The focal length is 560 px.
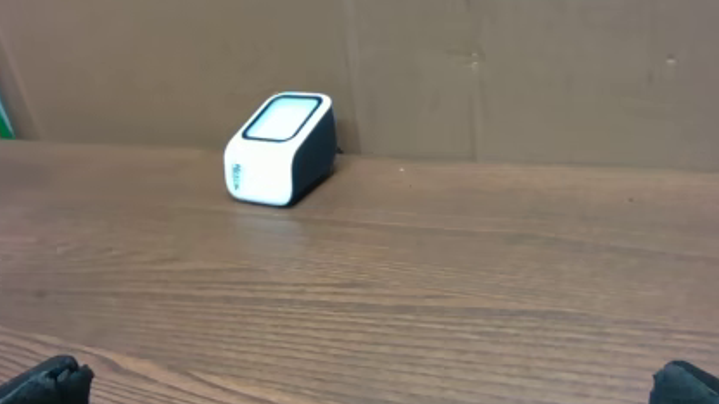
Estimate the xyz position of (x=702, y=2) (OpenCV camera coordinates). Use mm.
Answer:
(311, -181, 485)

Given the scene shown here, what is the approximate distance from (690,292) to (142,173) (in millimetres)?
636

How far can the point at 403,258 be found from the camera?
481 millimetres

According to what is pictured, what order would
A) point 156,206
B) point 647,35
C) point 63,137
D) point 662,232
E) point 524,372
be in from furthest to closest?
1. point 63,137
2. point 156,206
3. point 647,35
4. point 662,232
5. point 524,372

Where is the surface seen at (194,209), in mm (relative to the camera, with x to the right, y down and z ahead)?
(-180, 8, 623)

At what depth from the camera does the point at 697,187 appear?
52.4 cm

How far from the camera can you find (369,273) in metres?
0.466

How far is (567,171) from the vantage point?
23.24 inches

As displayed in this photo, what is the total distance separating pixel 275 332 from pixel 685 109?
441 mm

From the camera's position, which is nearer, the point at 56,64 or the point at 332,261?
the point at 332,261

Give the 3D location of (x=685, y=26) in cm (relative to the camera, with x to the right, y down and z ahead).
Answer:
(30.3, -16.3, 49.9)

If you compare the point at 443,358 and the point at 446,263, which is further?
the point at 446,263

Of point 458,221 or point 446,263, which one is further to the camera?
point 458,221

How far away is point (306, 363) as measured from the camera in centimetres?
38.0

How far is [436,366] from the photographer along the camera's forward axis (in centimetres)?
36.0

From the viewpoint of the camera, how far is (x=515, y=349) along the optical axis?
0.365 metres

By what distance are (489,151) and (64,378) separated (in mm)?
587

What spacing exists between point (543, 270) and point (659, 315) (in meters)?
0.090

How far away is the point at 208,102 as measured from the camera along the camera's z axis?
787mm

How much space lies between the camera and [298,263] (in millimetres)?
494

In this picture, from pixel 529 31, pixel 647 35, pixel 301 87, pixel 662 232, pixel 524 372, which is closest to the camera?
pixel 524 372

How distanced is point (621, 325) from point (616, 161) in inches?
10.47

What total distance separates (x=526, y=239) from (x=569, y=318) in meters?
0.109
